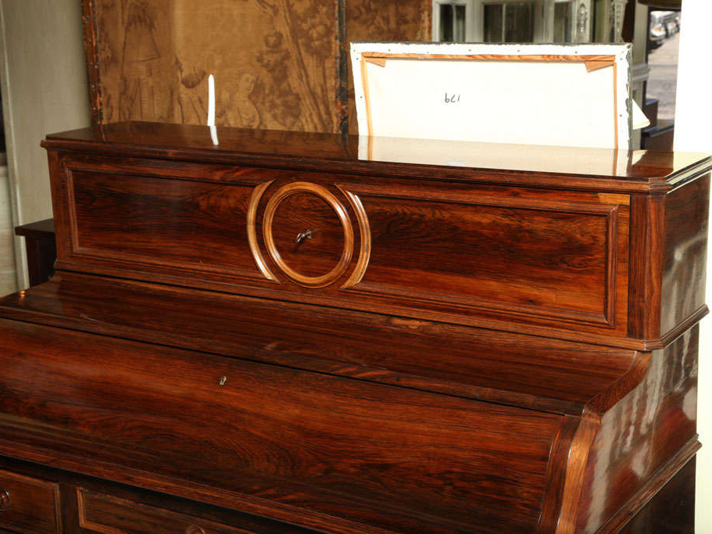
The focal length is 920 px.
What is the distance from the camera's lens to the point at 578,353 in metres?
1.87

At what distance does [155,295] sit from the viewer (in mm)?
2385

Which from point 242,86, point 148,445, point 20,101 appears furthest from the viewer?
point 20,101

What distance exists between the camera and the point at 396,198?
2.02 m

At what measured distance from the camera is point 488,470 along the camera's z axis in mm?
1723

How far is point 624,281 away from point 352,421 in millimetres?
613

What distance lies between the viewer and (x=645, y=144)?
4.07 meters

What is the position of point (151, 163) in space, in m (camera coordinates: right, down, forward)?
(-0.52, -0.26, 2.35)

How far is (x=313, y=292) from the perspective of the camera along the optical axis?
218 centimetres

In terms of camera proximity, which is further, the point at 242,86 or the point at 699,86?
the point at 242,86

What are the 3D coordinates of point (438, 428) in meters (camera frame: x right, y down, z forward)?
(0.16, 0.31, 1.78)

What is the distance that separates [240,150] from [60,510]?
0.99m

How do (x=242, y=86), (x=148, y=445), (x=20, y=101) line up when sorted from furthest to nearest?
1. (x=20, y=101)
2. (x=242, y=86)
3. (x=148, y=445)

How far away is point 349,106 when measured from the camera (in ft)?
11.6

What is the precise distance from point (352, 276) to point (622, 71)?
736mm

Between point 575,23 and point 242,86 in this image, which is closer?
point 242,86

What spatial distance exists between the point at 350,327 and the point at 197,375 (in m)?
0.36

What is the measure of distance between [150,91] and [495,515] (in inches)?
108

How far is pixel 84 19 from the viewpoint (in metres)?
3.93

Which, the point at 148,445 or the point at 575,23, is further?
the point at 575,23

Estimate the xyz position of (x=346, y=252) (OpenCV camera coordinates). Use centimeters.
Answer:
(-2, -3, 210)

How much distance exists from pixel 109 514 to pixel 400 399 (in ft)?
2.73

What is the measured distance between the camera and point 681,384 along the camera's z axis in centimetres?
209
